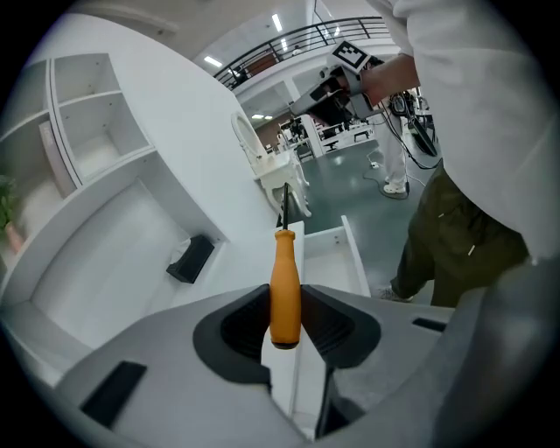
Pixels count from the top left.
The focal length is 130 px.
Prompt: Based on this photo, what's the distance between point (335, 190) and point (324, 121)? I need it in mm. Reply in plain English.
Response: Between point (335, 190) and point (324, 121), the distance is 1987 millimeters.

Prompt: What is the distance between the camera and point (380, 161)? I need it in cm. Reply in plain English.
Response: Point (380, 161) has a depth from the camera of 208.9 centimeters.

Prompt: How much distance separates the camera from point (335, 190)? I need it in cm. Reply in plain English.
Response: Point (335, 190) is at a depth of 203.7 centimeters.

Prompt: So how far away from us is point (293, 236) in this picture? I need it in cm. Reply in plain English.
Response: Point (293, 236) is at a depth of 13.1 centimeters.

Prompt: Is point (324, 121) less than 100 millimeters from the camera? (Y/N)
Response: N

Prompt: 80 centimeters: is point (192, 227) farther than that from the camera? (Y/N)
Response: N

